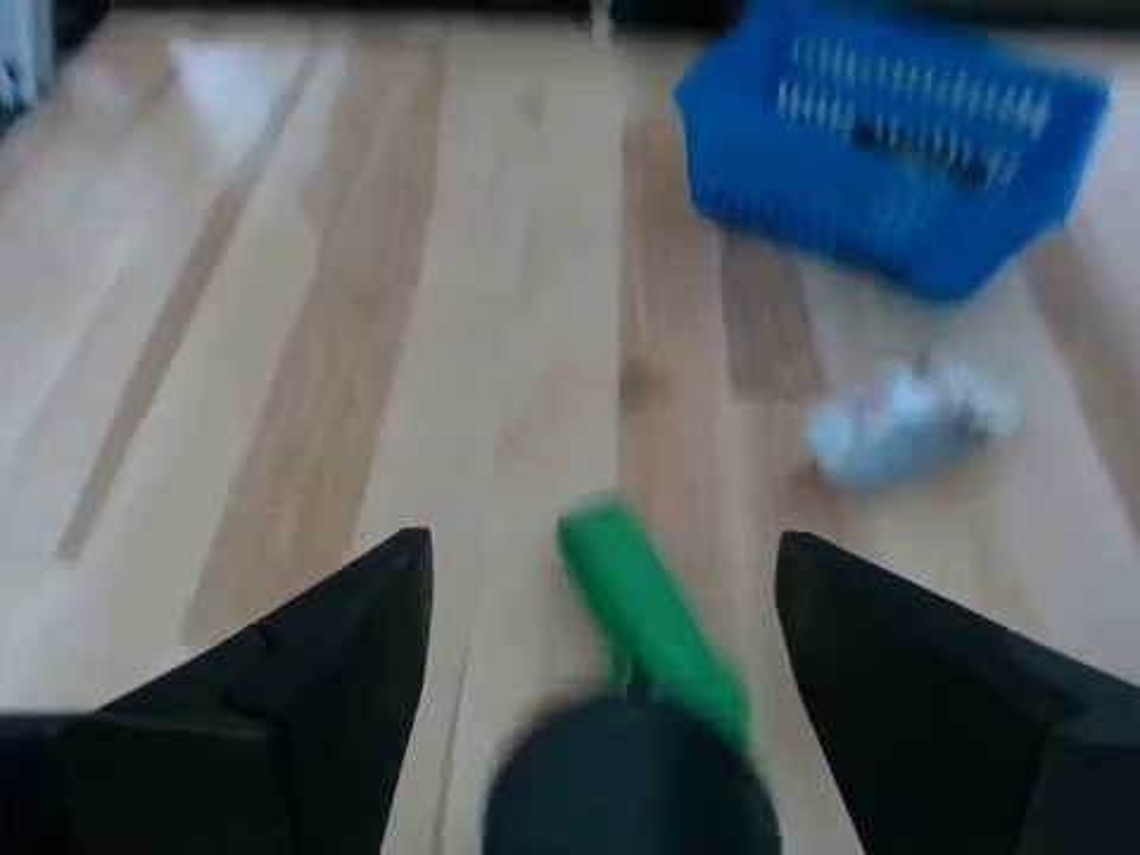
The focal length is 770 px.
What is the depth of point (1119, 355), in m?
0.305
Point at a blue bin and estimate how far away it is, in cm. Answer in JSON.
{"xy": [903, 134], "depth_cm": 37.2}
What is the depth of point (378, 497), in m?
0.269
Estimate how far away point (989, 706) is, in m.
0.063
